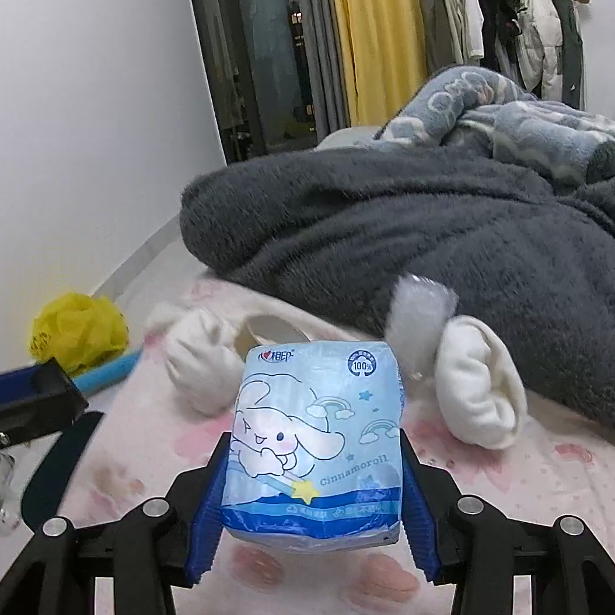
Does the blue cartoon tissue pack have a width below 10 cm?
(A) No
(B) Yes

B

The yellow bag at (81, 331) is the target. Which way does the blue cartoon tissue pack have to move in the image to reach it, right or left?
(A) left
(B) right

A

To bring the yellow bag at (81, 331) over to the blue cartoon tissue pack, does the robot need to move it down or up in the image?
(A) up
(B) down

B

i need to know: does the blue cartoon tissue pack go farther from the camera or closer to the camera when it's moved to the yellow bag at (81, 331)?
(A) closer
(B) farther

B

